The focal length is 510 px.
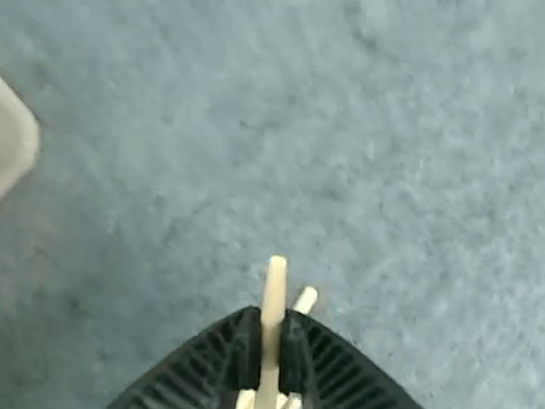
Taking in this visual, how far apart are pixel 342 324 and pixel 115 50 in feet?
0.496

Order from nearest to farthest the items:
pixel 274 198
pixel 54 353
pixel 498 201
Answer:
pixel 498 201
pixel 274 198
pixel 54 353

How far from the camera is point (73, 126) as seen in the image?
23.4 centimetres

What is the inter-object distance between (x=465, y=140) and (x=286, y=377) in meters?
0.120

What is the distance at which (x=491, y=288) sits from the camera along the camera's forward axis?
0.189m

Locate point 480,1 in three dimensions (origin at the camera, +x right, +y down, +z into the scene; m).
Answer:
(0.078, -0.076, 0.193)

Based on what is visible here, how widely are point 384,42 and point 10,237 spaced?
18.2 centimetres

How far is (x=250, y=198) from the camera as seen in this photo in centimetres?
21.2

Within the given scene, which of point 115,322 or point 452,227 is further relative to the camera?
point 115,322

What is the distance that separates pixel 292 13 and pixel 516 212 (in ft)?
0.385

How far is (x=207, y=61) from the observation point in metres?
0.220

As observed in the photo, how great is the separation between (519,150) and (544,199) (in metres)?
0.020

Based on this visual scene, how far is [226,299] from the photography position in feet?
0.697

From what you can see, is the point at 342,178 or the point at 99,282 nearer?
the point at 342,178

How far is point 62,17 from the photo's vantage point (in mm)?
237

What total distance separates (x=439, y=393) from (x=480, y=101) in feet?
0.366

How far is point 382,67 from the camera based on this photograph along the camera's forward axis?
0.659 ft

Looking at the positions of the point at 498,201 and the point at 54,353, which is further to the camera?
the point at 54,353

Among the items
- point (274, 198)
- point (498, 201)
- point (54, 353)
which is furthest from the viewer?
point (54, 353)

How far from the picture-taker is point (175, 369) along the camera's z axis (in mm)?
102

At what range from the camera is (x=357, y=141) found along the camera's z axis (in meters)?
0.202

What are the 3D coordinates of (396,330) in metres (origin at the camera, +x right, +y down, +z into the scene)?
(0.048, 0.049, 0.197)

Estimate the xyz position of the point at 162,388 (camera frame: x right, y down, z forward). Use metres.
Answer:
(-0.020, 0.034, 0.095)
